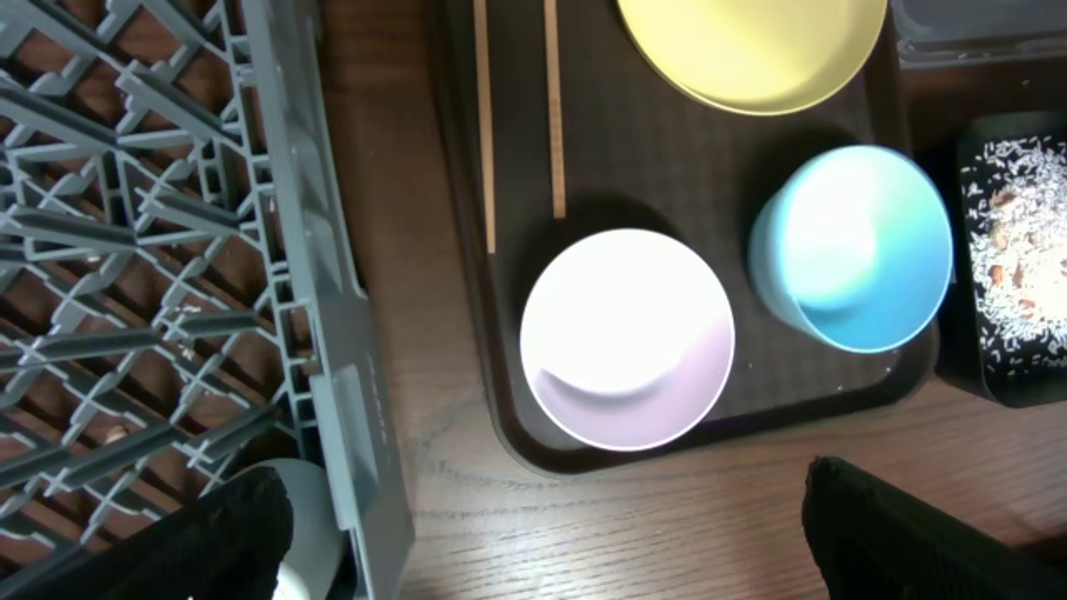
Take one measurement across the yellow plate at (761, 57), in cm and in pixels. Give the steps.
Real size ≈ 14.6 cm
Opposite edges: (647, 57), (867, 57)
Apparent size = 867 − 647 = 220 px
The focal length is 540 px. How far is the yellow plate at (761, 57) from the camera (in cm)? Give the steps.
Depth = focal length × real size / apparent size = 540 × 14.6 / 220 = 35.8 cm
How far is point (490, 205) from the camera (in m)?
0.329
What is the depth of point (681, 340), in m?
0.326
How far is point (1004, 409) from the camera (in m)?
0.382
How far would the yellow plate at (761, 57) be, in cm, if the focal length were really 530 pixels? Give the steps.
Depth = focal length × real size / apparent size = 530 × 14.6 / 220 = 35.2 cm
